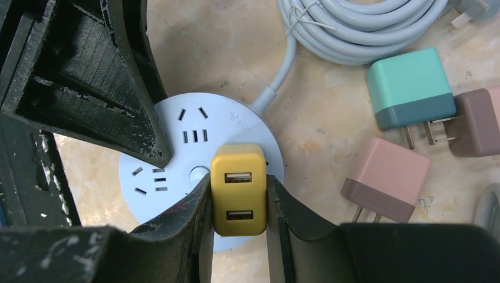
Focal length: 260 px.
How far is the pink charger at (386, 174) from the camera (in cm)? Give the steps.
Physical size ≈ 4.4 cm
Opposite edges: (373, 211), (398, 145)
Size in the image = √((398 − 373)² + (211 − 145)²) = 71 px
Distance from the camera = focal length × physical size / size in the image = 260 × 4.4 / 71 = 16.1 cm
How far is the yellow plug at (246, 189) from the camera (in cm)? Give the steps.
Physical size ≈ 2.5 cm
Opposite edges: (212, 191), (266, 189)
Size in the image = √((266 − 212)² + (191 − 189)²) = 54 px
Distance from the camera = focal length × physical size / size in the image = 260 × 2.5 / 54 = 12.0 cm
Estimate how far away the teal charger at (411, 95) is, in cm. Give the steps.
Physical size ≈ 4.4 cm
Opposite edges: (402, 55), (417, 122)
Size in the image = √((417 − 402)² + (122 − 55)²) = 69 px
Distance from the camera = focal length × physical size / size in the image = 260 × 4.4 / 69 = 16.6 cm
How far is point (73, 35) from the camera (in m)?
0.122
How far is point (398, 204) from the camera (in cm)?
15.5
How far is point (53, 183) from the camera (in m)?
0.227
